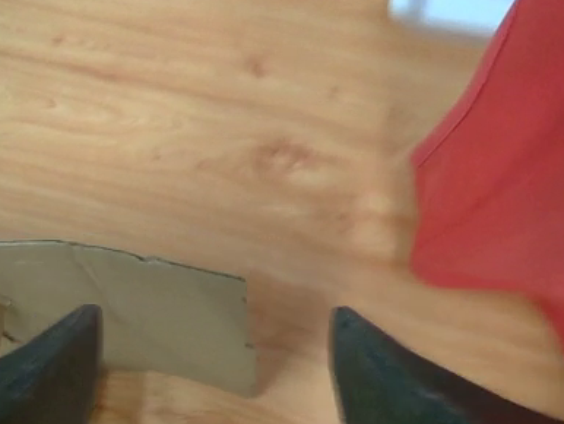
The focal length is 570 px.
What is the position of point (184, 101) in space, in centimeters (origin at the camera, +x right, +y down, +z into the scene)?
(-6.9, -7.7, 39.9)

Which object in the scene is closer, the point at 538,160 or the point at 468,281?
the point at 538,160

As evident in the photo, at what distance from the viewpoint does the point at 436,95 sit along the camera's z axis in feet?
1.32

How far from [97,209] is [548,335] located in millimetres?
293

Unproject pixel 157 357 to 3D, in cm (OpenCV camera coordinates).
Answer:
(-6.8, 7.9, 29.9)

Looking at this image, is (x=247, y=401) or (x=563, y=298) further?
(x=247, y=401)

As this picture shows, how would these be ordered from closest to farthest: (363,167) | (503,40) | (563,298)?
(503,40), (563,298), (363,167)

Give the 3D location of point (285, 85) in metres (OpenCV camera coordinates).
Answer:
(0.002, -0.088, 0.403)

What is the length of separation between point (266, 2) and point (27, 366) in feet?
1.24

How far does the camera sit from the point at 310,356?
0.35 m

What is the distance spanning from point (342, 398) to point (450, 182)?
0.502 ft

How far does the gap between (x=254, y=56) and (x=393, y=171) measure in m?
0.13

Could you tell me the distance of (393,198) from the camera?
378mm

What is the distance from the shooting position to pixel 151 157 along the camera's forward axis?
0.39m

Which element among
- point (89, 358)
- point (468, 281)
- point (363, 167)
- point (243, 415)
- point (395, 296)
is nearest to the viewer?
point (89, 358)

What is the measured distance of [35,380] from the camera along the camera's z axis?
9.2cm

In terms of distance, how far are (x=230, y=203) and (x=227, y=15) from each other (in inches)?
5.72

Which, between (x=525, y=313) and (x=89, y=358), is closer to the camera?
(x=89, y=358)

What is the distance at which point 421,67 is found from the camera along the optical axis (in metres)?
0.41

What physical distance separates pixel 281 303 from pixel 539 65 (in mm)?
207

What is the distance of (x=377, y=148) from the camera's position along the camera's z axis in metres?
0.39

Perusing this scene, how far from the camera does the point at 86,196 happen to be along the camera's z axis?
1.233 ft

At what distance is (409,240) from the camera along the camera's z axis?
37.0cm
